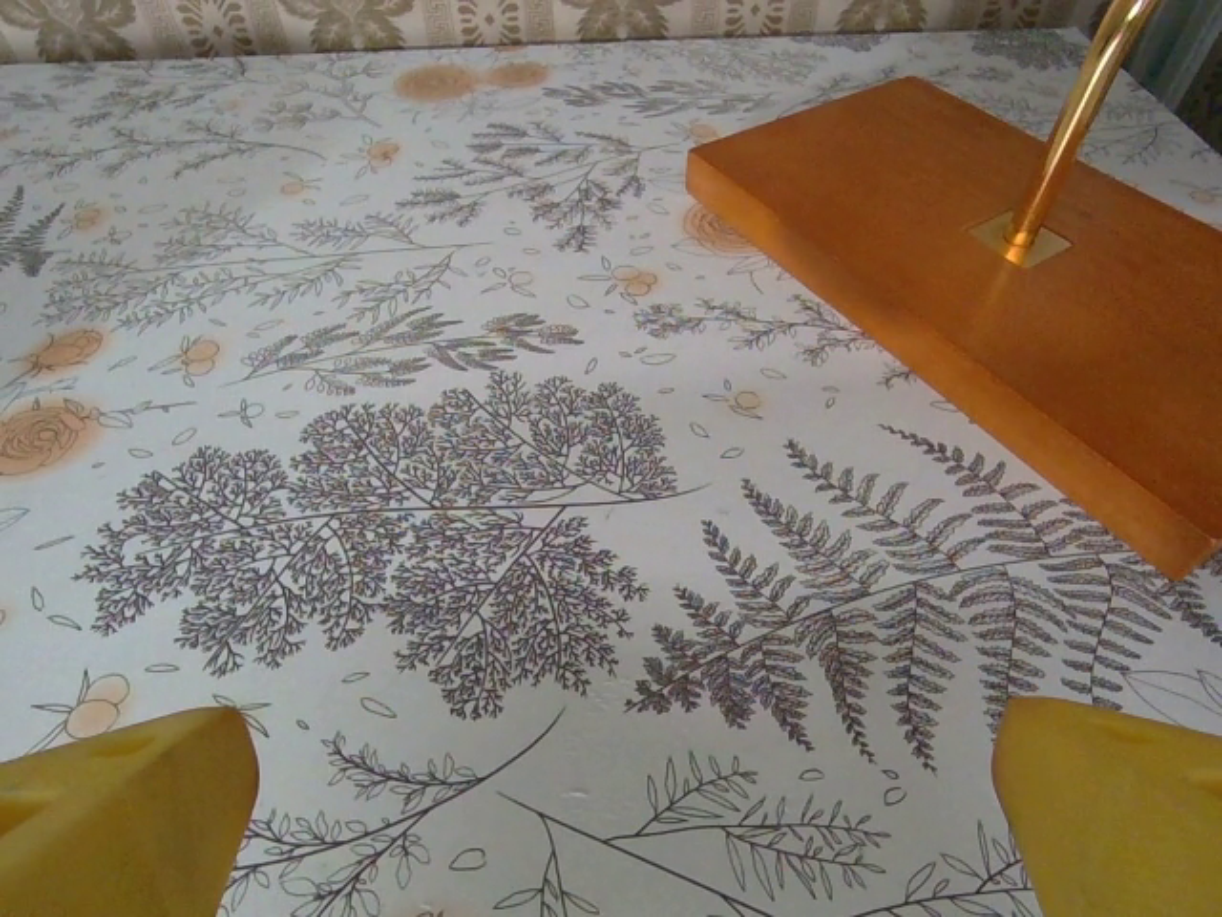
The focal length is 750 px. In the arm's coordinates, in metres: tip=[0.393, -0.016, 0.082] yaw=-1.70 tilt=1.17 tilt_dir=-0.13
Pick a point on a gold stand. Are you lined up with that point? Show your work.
Gold stand: at (1058, 310)
Where the gripper would land, going straight down: (629, 873)
Offset right in the image ≈ 0.134 m
Offset up in the image ≈ 0.145 m
Image right, in the arm's axes = (cos(yaw), sin(yaw)) = (cos(-1.70), sin(-1.70)) = (-0.129, -0.992)
Image up, in the arm's axes = (-sin(yaw), cos(yaw)) = (0.992, -0.129)
Move = offset right × image right + offset up × image up = 0.134 × (-0.129, -0.992) + 0.145 × (0.992, -0.129) = (0.127, -0.152) m
Target = tip + move = (0.393, -0.016) + (0.127, -0.152) = (0.520, -0.168) m
Distance to move = √(0.127² + (-0.152)²) = 0.198 m
Lined up (within 0.02 m)? 0.198 ≥ 0.02, so no
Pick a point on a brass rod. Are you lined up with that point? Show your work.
Brass rod: at (1096, 85)
Where the gripper would land, going straight down: (629, 873)
Offset right in the image ≈ 0.135 m
Offset up in the image ≈ 0.176 m
Image right, in the arm's axes = (cos(yaw), sin(yaw)) = (cos(-1.70), sin(-1.70)) = (-0.129, -0.992)
Image up, in the arm's axes = (-sin(yaw), cos(yaw)) = (0.992, -0.129)
Move = offset right × image right + offset up × image up = 0.135 × (-0.129, -0.992) + 0.176 × (0.992, -0.129) = (0.157, -0.157) m
Target = tip + move = (0.393, -0.016) + (0.157, -0.157) = (0.550, -0.173) m
Distance to move = √(0.157² + (-0.157)²) = 0.222 m
Lined up (within 0.02 m)? 0.222 ≥ 0.02, so no
